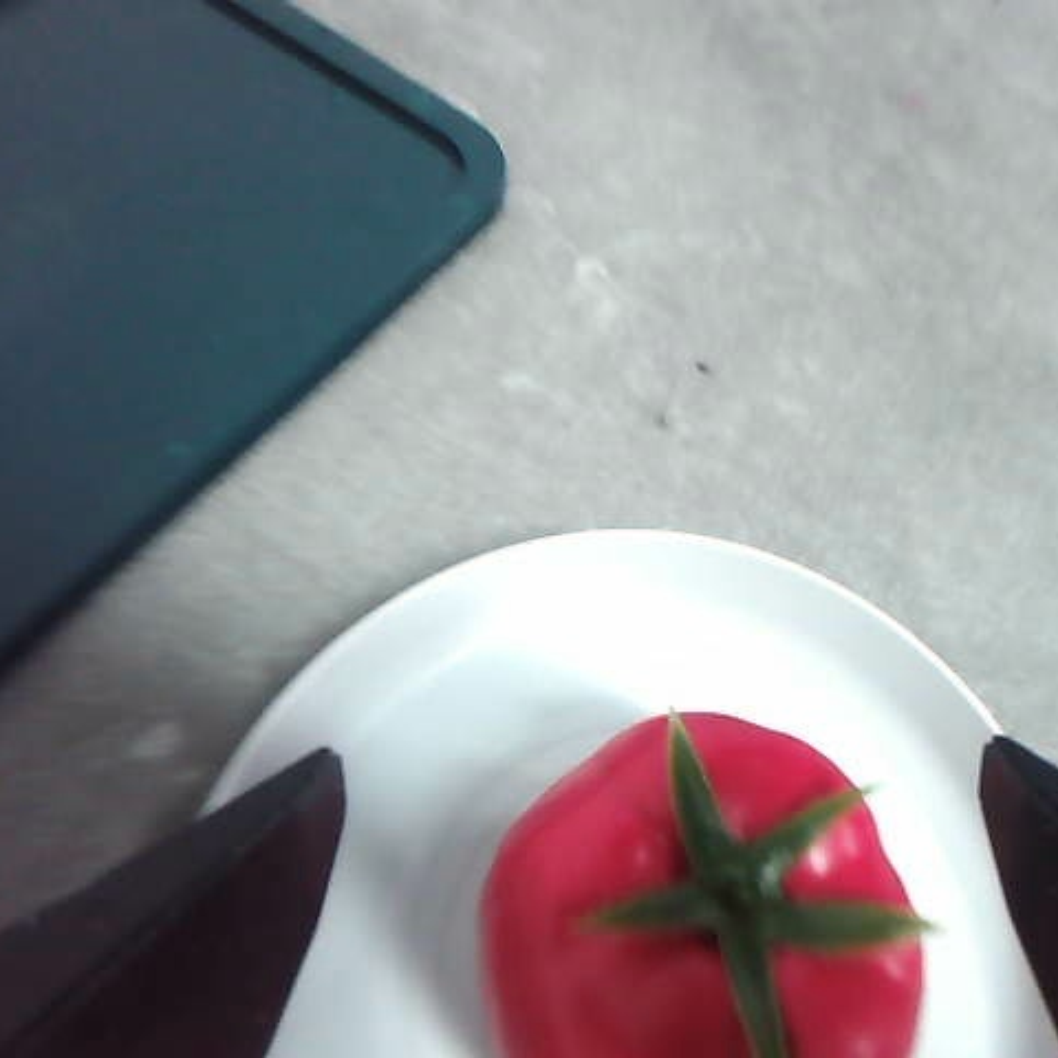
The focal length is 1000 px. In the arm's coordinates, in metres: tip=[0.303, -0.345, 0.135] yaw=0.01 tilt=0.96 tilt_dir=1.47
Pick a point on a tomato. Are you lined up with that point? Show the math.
Tomato: at (697, 898)
Where the gripper would land, going straight down: (631, 874)
Error right in the image ≈ 0.011 m
Error up in the image ≈ -0.004 m
Image right, in the arm's axes = (cos(yaw), sin(yaw)) = (cos(0.01), sin(0.01)) = (1.000, 0.010)
Image up, in the arm's axes = (-sin(yaw), cos(yaw)) = (-0.010, 1.000)
Move = error right * image right + error up * image up = 0.011 * (1.000, 0.010) + (-0.004) * (-0.010, 1.000) = (0.011, -0.004) m
Target = tip + move = (0.303, -0.345) + (0.011, -0.004) = (0.314, -0.349) m
Length of the move = sqrt(0.011^2 + (-0.004)^2) = 0.012 m
Lined up (within 0.02 m)? 0.012 < 0.02, so yes
